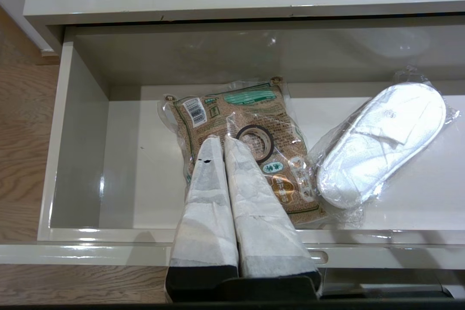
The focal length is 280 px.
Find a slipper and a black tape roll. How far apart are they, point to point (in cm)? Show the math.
Slipper: at (396, 124), depth ≈ 45.3 cm
Black tape roll: at (255, 129), depth ≈ 45.7 cm
Difference in the image plane ≈ 23.1 cm
Depth difference = 45.7 − 45.3 = 0.4 cm
Distance = √(difference in the image plane² + depth difference²) = √(23.1² + 0.4²) = 23.1 cm
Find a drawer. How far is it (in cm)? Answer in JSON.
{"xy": [115, 182], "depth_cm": 50.1}
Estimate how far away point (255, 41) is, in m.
0.400
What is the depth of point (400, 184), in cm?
48.1
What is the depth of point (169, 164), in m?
0.506
